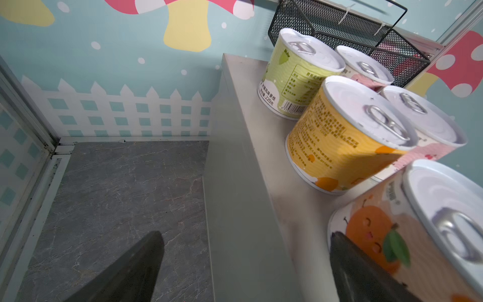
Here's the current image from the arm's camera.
| forward distance from the jaw tips along the gripper's pointing direction to the yellow can located at (351, 134) | 3.8 centimetres |
| the yellow can located at (351, 134) height off gripper centerline, wrist view | Up: 4.5 centimetres |
| lateral correction for the yellow can located at (351, 134) | Right |
